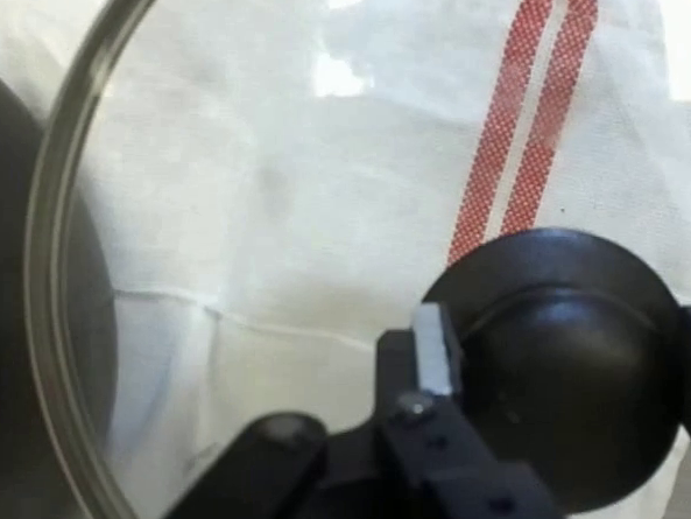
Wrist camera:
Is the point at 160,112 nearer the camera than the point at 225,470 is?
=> No
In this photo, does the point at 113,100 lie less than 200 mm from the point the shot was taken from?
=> No
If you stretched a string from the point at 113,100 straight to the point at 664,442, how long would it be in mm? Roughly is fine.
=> 215 mm
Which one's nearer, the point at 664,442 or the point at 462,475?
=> The point at 462,475
